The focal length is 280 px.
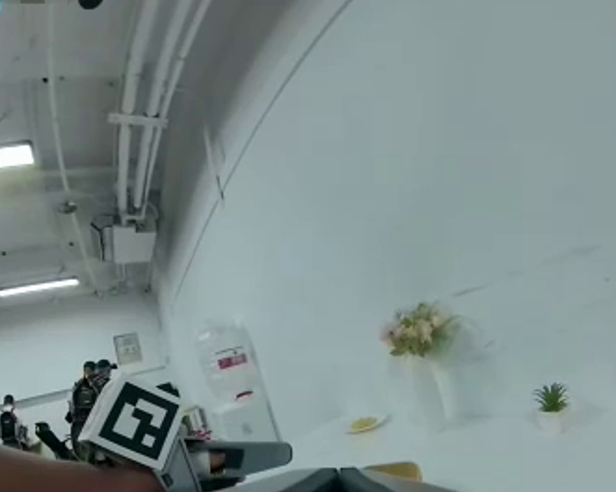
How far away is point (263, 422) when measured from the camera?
1.37 m

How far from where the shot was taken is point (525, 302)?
0.48 meters

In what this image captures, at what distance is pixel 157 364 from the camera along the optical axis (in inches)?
183.17

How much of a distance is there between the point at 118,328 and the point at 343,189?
5408 millimetres

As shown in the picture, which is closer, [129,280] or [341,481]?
[341,481]

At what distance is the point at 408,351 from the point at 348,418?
45.5 centimetres

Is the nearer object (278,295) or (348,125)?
(348,125)

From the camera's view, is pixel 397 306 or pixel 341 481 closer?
pixel 341 481

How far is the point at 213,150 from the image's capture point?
2123 millimetres

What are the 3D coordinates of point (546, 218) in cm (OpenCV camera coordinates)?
(46.9, -8.4, 46.1)

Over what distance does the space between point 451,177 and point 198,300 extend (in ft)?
7.90

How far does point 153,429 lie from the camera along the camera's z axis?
17.7 centimetres

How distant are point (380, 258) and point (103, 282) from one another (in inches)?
208.16

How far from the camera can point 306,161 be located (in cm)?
114.9

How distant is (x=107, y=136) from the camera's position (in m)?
2.73

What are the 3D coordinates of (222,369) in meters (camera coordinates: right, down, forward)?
(-0.509, 0.684, 1.470)

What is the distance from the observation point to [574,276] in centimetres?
40.5

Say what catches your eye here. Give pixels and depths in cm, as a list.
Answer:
- container [395, 468]: 34.1 cm
